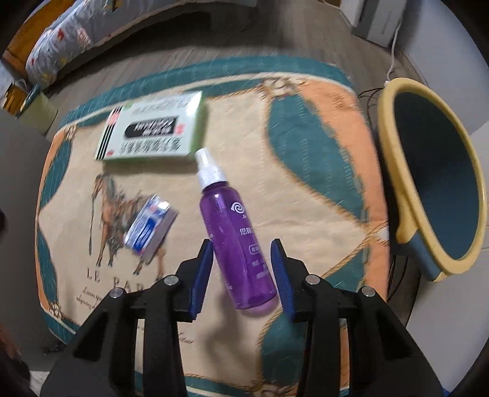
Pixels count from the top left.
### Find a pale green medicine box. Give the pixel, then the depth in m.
152,131, 0.158 meters

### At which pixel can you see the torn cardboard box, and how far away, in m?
not in frame

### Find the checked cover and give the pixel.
checked cover not visible

